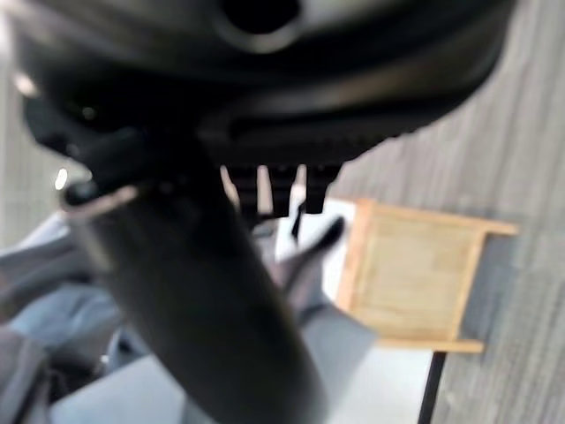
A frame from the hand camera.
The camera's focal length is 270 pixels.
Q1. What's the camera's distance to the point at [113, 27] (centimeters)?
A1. 4.1

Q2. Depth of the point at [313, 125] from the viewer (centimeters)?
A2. 5.9

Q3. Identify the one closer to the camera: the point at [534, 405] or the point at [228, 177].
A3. point at [228, 177]

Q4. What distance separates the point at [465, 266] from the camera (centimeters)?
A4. 68.4

